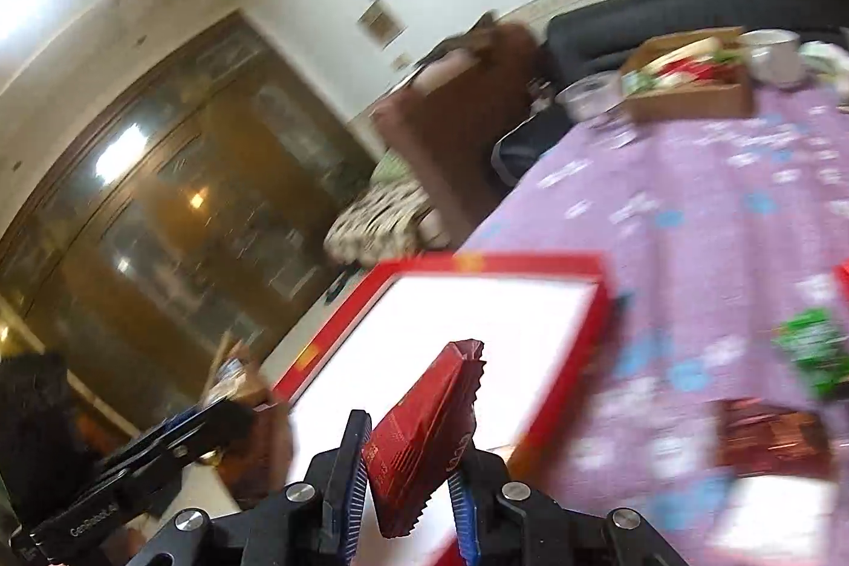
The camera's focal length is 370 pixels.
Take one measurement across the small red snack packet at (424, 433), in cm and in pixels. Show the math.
Actual span ≈ 2.2 cm
Edge pixels: (391, 410), (461, 459)
Span in pixels = √((461 − 391)² + (459 − 410)²) = 85 px
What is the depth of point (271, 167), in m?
2.768
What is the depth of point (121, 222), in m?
2.203
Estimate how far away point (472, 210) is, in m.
1.364
